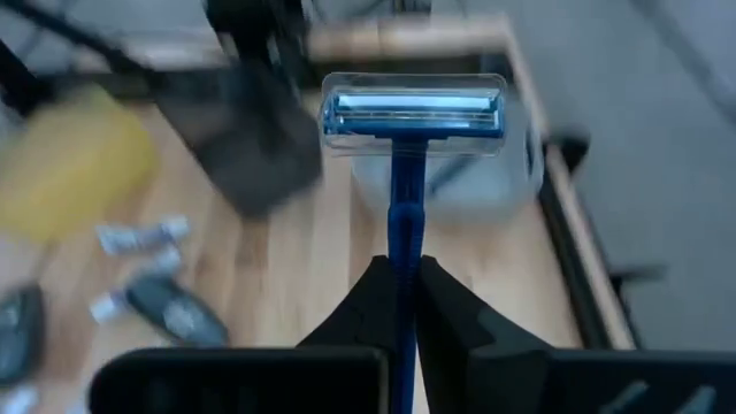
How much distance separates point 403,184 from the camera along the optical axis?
0.310 ft

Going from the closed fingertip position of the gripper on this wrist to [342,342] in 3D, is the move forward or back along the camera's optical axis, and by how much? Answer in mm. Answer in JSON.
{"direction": "back", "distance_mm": 49}

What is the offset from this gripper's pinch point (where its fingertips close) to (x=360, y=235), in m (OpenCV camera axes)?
(-0.019, 0.012, 0.328)

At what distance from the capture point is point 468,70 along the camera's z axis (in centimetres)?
56.6

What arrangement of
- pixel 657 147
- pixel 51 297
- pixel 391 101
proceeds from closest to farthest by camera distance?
pixel 391 101, pixel 51 297, pixel 657 147

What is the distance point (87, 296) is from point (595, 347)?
0.528m

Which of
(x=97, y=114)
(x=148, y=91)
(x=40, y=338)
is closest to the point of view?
(x=40, y=338)

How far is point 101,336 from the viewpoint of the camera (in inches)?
15.17

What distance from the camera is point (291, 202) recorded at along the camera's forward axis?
466 mm

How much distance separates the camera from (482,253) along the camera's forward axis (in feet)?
1.370

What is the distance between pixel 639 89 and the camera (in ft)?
5.938

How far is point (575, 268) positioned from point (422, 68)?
0.361 meters

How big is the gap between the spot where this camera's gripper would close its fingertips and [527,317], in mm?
320

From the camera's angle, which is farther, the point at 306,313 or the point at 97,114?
the point at 97,114

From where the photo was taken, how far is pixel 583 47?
2002 millimetres

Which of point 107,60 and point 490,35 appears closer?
point 107,60

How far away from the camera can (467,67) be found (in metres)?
0.570

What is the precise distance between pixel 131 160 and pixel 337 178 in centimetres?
26.2

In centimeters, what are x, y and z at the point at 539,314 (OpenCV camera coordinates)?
(17.4, 10.7, 37.8)

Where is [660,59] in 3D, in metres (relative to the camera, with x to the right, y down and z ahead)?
(1.515, -0.776, 1.918)

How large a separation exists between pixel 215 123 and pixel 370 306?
1.738ft

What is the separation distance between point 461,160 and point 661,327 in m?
1.178

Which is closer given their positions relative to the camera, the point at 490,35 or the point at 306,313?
the point at 306,313

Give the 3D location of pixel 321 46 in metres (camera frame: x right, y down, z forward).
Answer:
(-0.078, -0.273, 0.626)

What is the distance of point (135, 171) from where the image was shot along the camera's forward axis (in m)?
0.483

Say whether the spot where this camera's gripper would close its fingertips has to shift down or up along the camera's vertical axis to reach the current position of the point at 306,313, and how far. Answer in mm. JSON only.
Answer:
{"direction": "down", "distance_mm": 90}

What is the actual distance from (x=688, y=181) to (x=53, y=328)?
6.542 ft
